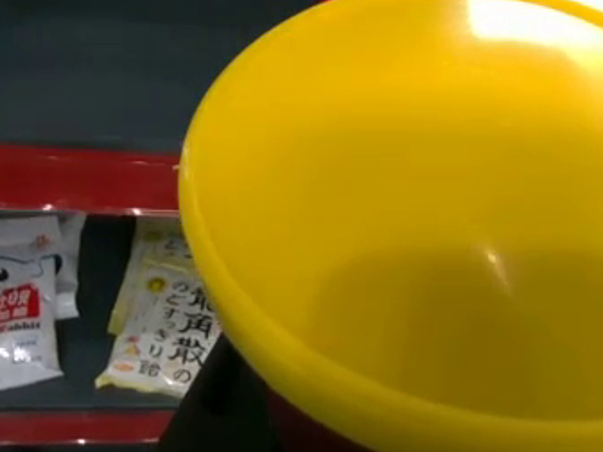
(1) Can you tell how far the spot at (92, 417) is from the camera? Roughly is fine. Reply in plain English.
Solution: Looking through the camera, the spot at (92, 417) is about 71 cm away.
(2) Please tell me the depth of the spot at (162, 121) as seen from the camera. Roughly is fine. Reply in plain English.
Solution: The spot at (162, 121) sits 39 cm from the camera.
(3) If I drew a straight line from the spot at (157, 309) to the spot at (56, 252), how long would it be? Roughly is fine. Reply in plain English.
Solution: A straight line from the spot at (157, 309) to the spot at (56, 252) would be 15 cm long.
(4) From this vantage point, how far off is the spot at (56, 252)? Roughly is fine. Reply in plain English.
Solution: Judging by eye, the spot at (56, 252) is 79 cm from the camera.
